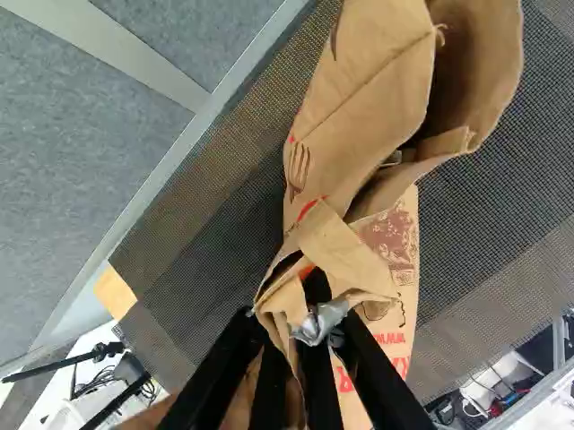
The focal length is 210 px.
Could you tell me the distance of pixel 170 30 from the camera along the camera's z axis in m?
0.250

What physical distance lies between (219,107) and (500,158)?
471 millimetres

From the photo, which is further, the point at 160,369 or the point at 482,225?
the point at 160,369

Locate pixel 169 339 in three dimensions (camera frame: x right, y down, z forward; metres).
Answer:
(-0.282, 0.260, 0.477)

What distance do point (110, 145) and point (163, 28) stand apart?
0.175m

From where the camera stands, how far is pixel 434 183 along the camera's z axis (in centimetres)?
33.9

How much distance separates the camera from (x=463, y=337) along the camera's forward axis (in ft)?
1.162

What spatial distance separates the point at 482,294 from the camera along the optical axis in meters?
0.341

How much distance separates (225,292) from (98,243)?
0.304 metres

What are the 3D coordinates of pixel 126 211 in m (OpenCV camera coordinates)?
(-0.354, -0.024, 0.445)

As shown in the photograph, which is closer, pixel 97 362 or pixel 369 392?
pixel 369 392

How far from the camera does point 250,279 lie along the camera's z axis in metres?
0.417

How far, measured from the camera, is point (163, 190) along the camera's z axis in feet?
1.445

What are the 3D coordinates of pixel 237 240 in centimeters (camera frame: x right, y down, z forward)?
(-11.3, 3.3, 41.5)

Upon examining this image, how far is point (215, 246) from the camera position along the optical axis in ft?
1.397

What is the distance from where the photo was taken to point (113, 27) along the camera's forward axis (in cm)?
20.8

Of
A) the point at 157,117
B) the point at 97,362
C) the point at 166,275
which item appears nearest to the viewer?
the point at 157,117

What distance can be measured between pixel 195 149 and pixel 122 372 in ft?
2.211

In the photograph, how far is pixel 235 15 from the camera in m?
0.290

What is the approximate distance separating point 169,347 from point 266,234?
357 mm

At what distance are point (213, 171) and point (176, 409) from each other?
38.9 cm

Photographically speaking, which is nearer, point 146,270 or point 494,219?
point 494,219

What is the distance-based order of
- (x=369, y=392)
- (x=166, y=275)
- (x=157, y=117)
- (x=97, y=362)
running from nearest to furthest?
(x=369, y=392) → (x=157, y=117) → (x=166, y=275) → (x=97, y=362)
